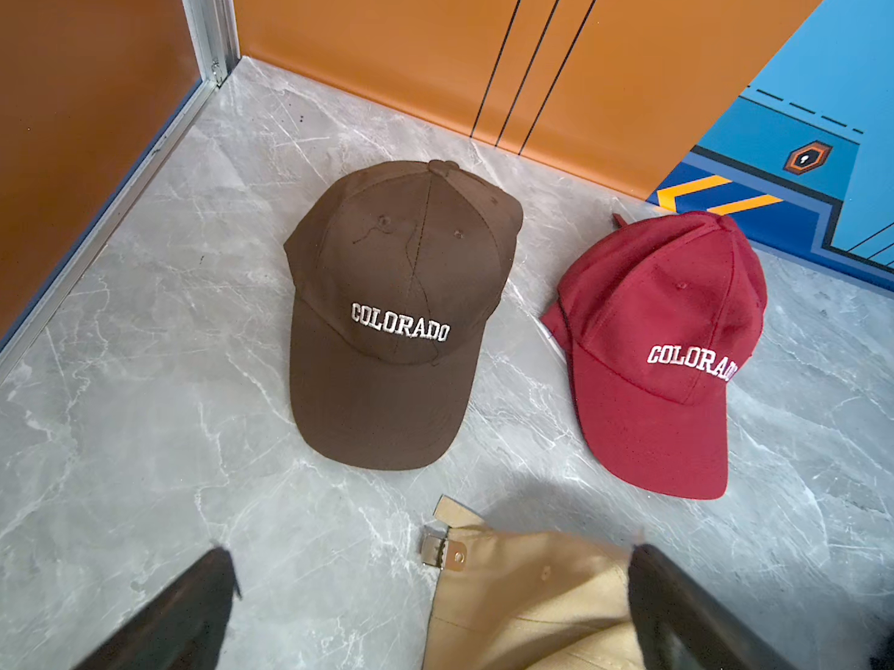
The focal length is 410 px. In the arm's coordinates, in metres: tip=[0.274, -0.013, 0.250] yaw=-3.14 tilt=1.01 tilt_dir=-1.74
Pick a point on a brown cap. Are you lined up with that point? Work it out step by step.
Brown cap: pixel (400, 248)
Going straight down, the gripper lands at: (350, 581)
Offset right in the picture ≈ 0.006 m
Offset up in the picture ≈ 0.186 m
Picture right, in the arm's axes = (cos(yaw), sin(yaw)) = (cos(-3.14), sin(-3.14)) = (-1.000, -0.002)
Picture up, in the arm's axes = (-sin(yaw), cos(yaw)) = (0.002, -1.000)
Move = offset right * picture right + offset up * picture up = 0.006 * (-1.000, -0.002) + 0.186 * (0.002, -1.000) = (-0.006, -0.186) m
New position = tip + move = (0.274, -0.013) + (-0.006, -0.186) = (0.268, -0.199) m
Length of the move = sqrt((-0.006)^2 + (-0.186)^2) = 0.186 m
Lined up (within 0.02 m)? 0.186 >= 0.02, so no
